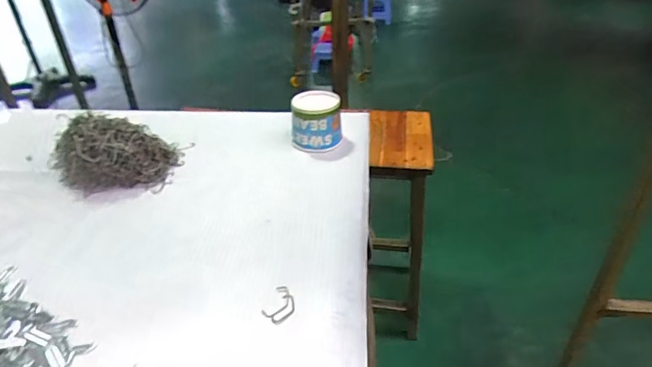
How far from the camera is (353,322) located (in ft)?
1.472

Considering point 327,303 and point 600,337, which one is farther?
point 600,337

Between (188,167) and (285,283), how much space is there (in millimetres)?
303

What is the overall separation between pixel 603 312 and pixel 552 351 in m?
0.329

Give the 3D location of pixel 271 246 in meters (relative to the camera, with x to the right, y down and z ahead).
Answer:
(-0.068, 0.078, 0.551)

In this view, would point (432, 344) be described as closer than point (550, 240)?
Yes

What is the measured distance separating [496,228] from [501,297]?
25.0 cm

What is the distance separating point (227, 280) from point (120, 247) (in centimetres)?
16.4

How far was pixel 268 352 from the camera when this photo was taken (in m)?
0.432

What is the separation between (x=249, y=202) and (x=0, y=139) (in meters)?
0.553

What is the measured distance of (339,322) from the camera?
450mm

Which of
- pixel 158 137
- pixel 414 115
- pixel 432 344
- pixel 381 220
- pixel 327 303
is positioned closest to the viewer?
pixel 327 303

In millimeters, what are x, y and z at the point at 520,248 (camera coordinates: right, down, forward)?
(670, 223, 1524)

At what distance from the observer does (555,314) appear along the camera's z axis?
55.73 inches

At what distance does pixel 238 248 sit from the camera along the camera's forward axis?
55.5 cm

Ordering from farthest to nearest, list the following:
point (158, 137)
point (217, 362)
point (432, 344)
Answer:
1. point (432, 344)
2. point (158, 137)
3. point (217, 362)

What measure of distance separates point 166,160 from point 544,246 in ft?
4.432

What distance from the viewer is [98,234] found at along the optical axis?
1.925ft

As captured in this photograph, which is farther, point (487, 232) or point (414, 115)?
point (487, 232)

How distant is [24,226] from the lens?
0.608 metres

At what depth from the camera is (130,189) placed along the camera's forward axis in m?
0.659

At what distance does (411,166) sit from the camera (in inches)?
39.84

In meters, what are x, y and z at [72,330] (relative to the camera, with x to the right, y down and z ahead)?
(-0.262, 0.152, 0.458)
